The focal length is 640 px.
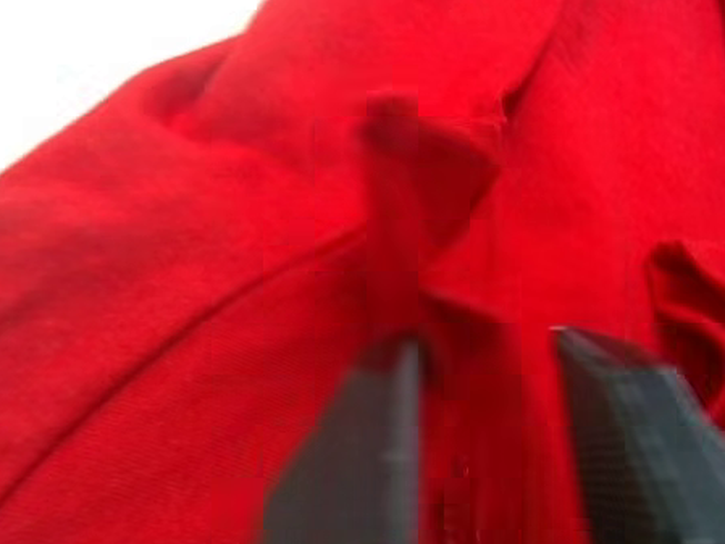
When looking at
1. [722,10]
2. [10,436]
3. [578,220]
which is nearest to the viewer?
[10,436]

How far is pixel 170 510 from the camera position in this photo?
0.091 m

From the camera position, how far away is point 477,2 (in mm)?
156

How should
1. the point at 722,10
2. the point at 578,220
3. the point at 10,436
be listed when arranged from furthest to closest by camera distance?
the point at 722,10 > the point at 578,220 > the point at 10,436

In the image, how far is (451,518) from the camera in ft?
0.308

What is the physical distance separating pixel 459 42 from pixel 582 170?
1.63 inches

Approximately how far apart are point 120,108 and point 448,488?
0.086m

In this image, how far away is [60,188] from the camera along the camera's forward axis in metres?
0.106

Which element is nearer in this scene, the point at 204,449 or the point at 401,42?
the point at 204,449

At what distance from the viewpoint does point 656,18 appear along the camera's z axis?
17.9 centimetres

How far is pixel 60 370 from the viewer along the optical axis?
96 millimetres

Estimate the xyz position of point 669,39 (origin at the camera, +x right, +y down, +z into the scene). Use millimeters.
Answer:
(87, -66, 176)

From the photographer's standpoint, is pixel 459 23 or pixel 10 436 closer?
pixel 10 436

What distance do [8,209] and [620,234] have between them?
11.3cm

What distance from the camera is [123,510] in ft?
0.296

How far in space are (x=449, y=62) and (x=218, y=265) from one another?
0.239 feet

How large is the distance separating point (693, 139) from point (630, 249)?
1.87 inches

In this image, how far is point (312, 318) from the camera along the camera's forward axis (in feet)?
0.356

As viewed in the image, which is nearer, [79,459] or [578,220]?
[79,459]

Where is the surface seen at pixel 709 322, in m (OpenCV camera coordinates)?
(0.066, 0.009, 0.116)

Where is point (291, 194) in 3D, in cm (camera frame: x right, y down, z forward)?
(-1.3, -1.4, 11.7)

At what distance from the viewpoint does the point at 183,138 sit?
0.382 feet
